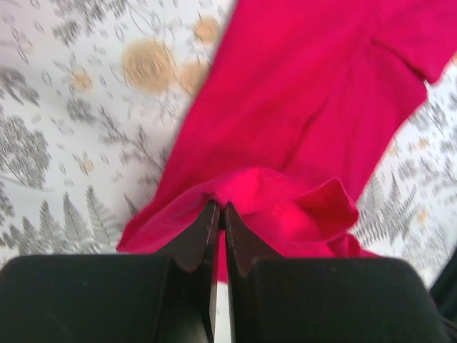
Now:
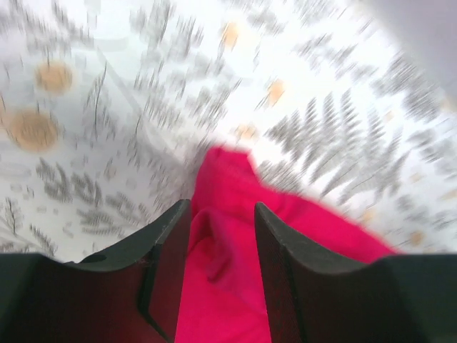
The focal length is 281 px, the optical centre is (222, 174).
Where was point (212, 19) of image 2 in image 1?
out of view
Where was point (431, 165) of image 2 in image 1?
out of view
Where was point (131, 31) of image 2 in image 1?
out of view
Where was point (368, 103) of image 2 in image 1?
out of view
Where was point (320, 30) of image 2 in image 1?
out of view
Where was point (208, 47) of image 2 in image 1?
out of view
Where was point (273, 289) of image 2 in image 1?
on the gripper
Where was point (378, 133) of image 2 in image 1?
out of view
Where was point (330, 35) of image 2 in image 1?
out of view
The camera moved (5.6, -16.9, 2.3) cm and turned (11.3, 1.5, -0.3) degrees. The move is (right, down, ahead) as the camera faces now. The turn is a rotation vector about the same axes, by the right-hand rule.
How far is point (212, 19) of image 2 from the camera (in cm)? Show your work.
In image 1: out of view, so can't triangulate
Depth ≈ 21.6 cm
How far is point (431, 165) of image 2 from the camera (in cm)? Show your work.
In image 1: out of view, so can't triangulate
Depth ≈ 29.4 cm
